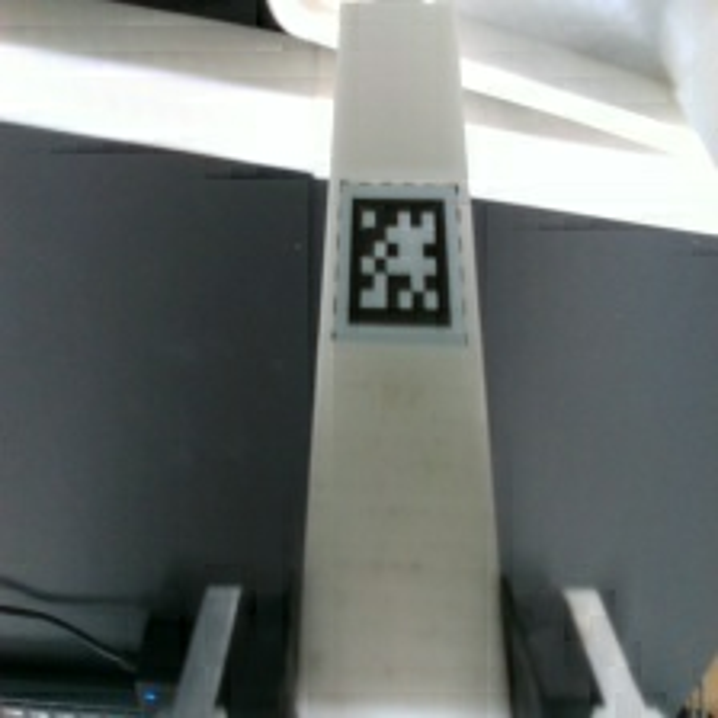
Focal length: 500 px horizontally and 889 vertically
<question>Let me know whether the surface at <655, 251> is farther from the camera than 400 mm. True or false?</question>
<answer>False.</answer>
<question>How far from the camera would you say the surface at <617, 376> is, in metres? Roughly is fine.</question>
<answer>0.32 m.</answer>
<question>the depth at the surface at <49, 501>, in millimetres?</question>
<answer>363 mm.</answer>
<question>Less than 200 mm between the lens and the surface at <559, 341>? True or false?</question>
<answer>False.</answer>
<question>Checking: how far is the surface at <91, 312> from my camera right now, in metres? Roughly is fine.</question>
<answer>0.29 m.</answer>
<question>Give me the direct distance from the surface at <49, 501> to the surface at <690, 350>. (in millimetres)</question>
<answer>433 mm.</answer>
